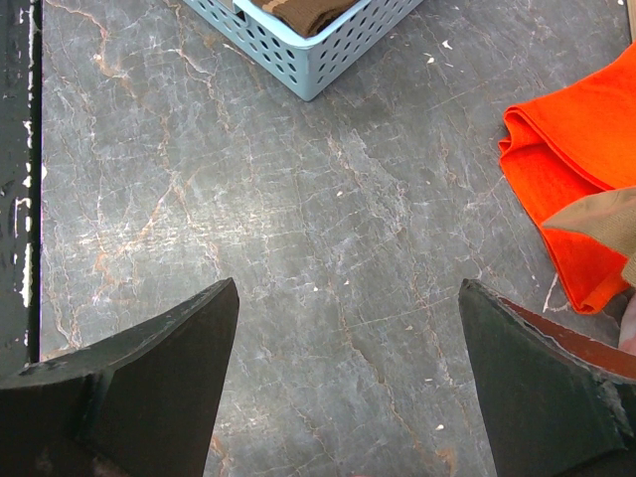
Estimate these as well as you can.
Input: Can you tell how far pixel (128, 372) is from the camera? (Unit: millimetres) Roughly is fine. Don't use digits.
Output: Eighty millimetres
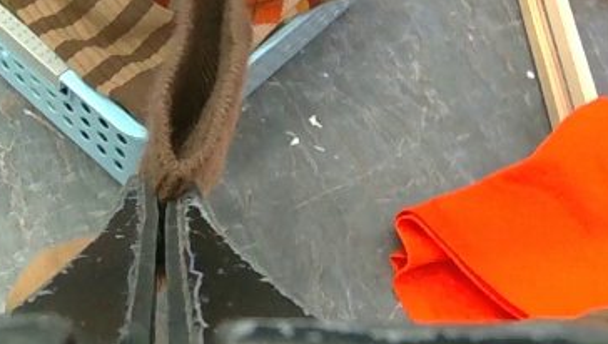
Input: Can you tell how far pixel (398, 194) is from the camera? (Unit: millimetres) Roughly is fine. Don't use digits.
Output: Five hundred fourteen millimetres
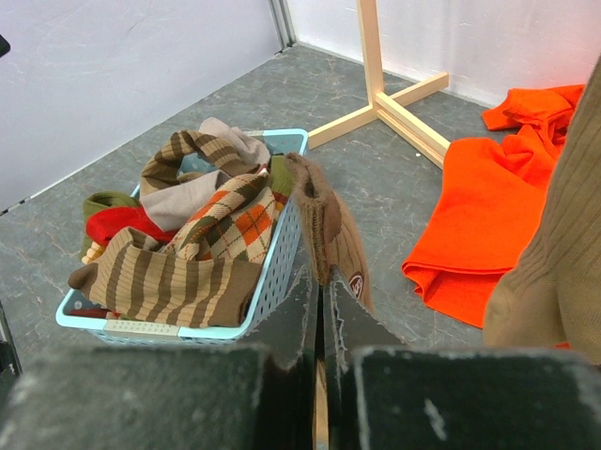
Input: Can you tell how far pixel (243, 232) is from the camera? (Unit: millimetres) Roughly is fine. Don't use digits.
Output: Four hundred nine millimetres
